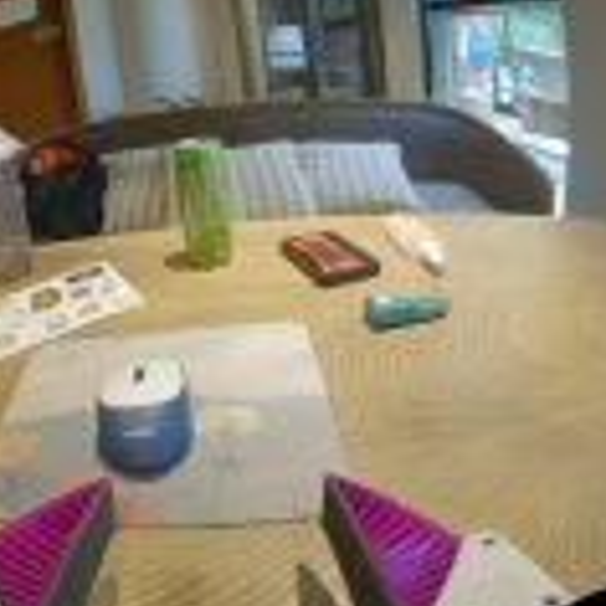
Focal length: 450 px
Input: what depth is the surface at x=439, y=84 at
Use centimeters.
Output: Approx. 223.7 cm.
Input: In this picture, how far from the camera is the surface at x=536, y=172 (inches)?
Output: Approx. 47.2 in.
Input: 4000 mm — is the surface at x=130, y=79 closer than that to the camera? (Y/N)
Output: Y.
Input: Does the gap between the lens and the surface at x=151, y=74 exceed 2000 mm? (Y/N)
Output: Y.
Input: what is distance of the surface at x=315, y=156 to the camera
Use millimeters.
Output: Approx. 1437 mm.
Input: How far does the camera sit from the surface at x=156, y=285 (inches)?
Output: Approx. 20.1 in.
